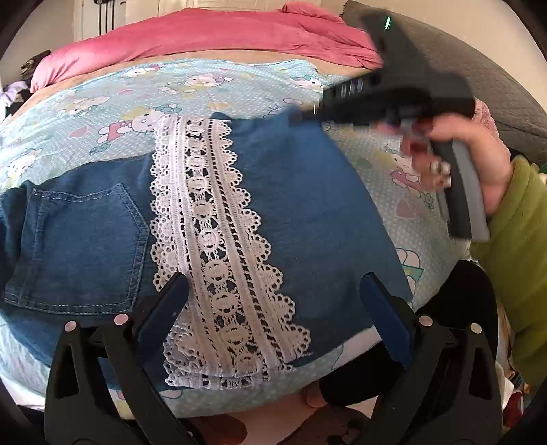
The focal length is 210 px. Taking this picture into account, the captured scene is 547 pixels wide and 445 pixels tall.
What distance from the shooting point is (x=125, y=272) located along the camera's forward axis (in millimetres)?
103

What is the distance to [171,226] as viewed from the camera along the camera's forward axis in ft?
0.399

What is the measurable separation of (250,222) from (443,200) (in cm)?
16.1

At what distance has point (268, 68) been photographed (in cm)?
40.6

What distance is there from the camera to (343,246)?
15.0 centimetres

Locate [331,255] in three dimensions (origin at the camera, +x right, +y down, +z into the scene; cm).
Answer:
(4.1, 2.6, 14.4)

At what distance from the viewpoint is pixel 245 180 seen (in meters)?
0.158

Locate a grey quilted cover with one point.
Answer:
[496,86]

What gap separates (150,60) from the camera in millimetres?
391

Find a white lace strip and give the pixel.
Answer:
[219,240]

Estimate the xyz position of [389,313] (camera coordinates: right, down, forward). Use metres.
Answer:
(0.051, 0.041, 0.075)

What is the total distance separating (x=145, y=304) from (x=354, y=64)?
1167mm

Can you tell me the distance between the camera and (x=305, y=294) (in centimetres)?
12.4

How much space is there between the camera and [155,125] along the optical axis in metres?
0.214

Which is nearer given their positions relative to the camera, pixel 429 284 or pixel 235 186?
pixel 235 186

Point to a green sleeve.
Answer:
(513, 257)

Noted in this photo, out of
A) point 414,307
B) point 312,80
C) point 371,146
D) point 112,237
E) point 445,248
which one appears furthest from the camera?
point 312,80

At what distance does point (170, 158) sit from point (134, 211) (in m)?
0.049

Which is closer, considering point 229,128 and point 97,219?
point 97,219

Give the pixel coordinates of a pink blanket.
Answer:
[205,34]

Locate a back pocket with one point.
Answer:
(79, 246)

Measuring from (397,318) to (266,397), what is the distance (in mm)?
105

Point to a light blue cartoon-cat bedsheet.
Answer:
(103, 103)
